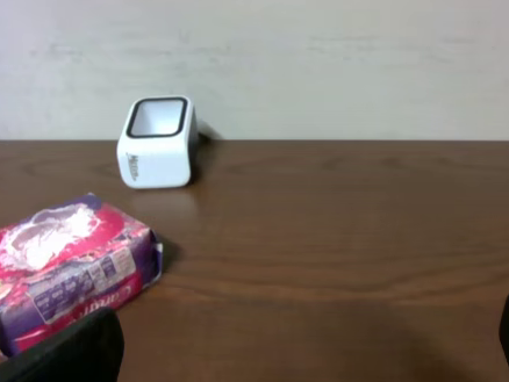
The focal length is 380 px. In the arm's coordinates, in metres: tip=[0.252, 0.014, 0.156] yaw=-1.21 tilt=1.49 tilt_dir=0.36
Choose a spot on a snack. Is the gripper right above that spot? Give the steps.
Snack: at (69, 262)
Where the gripper would land: below the picture
Offset right in the picture ≈ -0.177 m
Offset up in the picture ≈ 0.154 m
Picture right, in the arm's axes = (cos(yaw), sin(yaw)) = (cos(-1.21), sin(-1.21)) = (0.353, -0.936)
Picture up, in the arm's axes = (-sin(yaw), cos(yaw)) = (0.936, 0.353)
Move = offset right · picture right + offset up · picture up = -0.177 · (0.353, -0.936) + 0.154 · (0.936, 0.353) = (0.082, 0.220) m
Target = tip + move = (0.252, 0.014) + (0.082, 0.220) = (0.334, 0.234) m
Distance to move = √(0.082² + 0.220²) = 0.235 m
Lined up (within 0.02 m)? 0.235 ≥ 0.02, so no
